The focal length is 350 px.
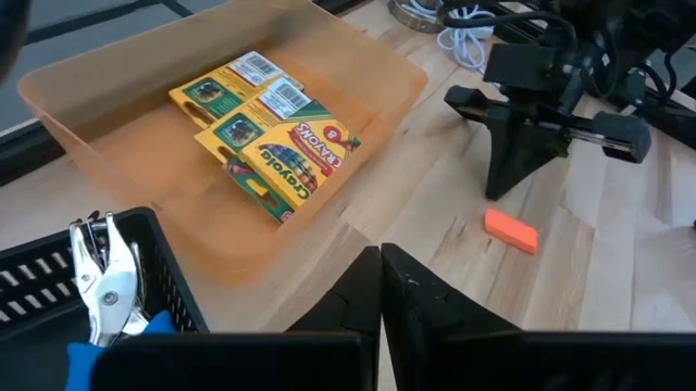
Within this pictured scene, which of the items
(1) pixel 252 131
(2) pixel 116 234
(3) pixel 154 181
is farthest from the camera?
(1) pixel 252 131

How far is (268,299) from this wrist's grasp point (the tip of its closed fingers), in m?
0.154

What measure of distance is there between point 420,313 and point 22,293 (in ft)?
0.737

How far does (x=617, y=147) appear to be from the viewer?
0.969 ft

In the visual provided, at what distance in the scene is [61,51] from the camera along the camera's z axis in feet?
5.148

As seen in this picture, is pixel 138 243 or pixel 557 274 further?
pixel 557 274

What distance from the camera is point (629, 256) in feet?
1.159

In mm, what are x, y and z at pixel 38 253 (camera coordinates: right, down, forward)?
(-156, 27, 175)

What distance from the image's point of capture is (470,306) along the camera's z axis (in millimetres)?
67

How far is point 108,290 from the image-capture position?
0.545 ft

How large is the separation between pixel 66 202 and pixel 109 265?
4.42 inches

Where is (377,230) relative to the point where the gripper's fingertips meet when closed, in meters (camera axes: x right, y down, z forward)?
(0.013, 0.008, 0.185)

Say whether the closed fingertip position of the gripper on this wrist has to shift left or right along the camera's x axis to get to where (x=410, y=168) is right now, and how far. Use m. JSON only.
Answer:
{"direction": "right", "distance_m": 0.049}

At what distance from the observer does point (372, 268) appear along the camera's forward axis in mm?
86

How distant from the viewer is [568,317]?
0.293m

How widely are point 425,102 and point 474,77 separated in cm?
11.5

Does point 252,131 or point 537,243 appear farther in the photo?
point 537,243

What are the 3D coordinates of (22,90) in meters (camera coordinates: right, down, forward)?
(-0.199, -0.066, 0.212)

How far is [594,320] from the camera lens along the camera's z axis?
29.8 cm

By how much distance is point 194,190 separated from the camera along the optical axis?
0.898 feet

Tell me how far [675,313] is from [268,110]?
0.420 m

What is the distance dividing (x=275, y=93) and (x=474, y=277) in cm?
23.9

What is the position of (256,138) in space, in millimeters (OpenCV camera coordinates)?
(-79, -51, 295)

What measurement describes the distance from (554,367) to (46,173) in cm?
32.5

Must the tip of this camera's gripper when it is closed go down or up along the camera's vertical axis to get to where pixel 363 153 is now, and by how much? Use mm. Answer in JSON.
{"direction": "up", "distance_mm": 57}

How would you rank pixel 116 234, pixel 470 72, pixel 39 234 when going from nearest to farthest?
pixel 116 234
pixel 39 234
pixel 470 72

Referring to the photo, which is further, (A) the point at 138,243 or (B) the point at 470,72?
(B) the point at 470,72
